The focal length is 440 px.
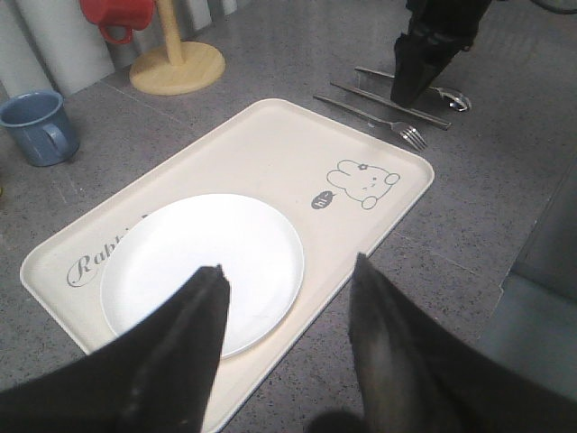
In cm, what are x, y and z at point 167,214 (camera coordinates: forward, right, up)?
(45.6, -12.6, -1.8)

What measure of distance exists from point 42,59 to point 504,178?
63.7 centimetres

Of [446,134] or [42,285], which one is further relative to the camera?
[446,134]

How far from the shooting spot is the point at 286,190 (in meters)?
0.50

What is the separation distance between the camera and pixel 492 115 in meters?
0.58

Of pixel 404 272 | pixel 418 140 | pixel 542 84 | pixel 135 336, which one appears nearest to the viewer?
pixel 135 336

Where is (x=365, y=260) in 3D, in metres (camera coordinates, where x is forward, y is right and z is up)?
(0.122, 0.021, -0.018)

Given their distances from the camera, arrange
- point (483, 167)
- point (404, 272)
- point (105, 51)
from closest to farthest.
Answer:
point (404, 272)
point (483, 167)
point (105, 51)

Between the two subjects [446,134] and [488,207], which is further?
[446,134]

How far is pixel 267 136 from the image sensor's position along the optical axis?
56.8 cm

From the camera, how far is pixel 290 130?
575 millimetres

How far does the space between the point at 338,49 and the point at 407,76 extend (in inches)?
11.57

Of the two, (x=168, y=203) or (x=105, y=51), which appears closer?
(x=168, y=203)

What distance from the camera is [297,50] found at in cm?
73.2

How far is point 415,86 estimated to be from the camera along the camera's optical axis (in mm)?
463

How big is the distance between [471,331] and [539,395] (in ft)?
1.10

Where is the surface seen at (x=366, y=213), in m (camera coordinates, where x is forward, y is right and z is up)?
(0.465, 0.081, -0.018)

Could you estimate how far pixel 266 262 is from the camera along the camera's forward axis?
0.42m

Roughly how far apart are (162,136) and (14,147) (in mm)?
193

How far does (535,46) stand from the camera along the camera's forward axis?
69.7 cm

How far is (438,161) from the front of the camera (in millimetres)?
519

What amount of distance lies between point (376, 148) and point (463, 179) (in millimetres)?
106

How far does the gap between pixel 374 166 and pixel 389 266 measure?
14.1 cm
